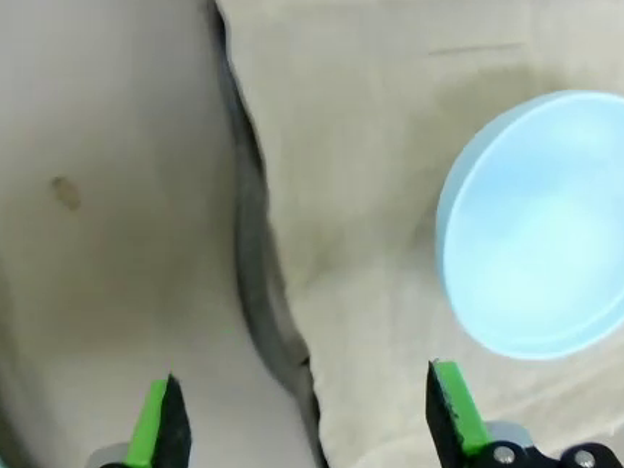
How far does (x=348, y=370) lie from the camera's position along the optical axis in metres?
0.249

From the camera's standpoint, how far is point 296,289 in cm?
22.6

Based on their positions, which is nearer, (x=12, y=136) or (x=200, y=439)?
(x=12, y=136)

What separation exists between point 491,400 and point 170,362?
0.178 metres

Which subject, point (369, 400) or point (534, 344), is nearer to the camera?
point (534, 344)

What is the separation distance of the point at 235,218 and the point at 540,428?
0.219m

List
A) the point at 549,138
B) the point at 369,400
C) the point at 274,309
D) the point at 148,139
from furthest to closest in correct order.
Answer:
the point at 369,400 > the point at 274,309 > the point at 148,139 > the point at 549,138

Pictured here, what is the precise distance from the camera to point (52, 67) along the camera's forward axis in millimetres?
193

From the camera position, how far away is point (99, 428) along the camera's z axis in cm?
26.5

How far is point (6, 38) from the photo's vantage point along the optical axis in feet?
0.604

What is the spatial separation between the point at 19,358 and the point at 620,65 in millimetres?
337

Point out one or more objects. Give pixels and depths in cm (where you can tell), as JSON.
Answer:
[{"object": "beige mat", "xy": [374, 44], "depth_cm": 19.5}, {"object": "light blue bowl", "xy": [562, 222]}]

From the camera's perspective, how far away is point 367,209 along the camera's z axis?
221 millimetres

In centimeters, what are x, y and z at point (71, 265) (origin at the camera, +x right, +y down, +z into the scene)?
(-11.2, 1.5, 22.7)

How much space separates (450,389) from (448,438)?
13mm

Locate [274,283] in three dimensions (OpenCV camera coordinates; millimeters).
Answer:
(-16, 21, 227)

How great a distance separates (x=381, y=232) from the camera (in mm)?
227

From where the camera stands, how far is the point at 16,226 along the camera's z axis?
216 millimetres
